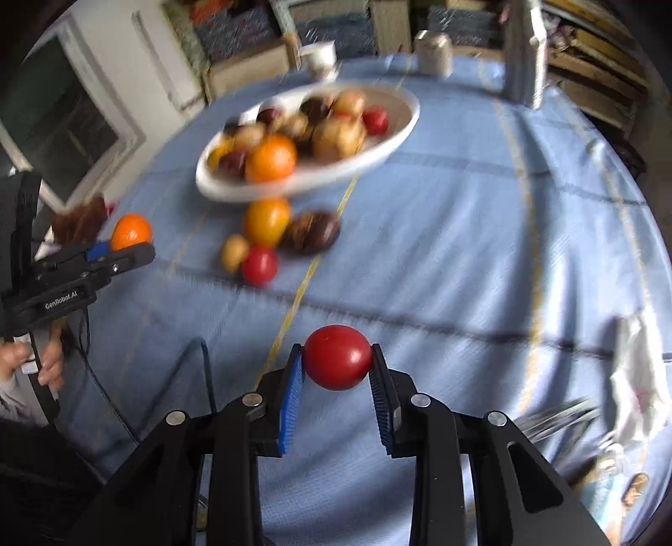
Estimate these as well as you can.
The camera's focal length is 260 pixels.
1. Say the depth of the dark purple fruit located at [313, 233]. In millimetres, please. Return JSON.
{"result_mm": 174}
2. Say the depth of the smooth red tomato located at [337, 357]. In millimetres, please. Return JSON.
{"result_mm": 106}
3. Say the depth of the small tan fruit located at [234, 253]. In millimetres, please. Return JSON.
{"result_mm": 183}
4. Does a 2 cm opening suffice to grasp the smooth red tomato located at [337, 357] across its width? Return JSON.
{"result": false}
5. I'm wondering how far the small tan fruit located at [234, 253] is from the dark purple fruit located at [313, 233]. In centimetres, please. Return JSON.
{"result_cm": 6.3}
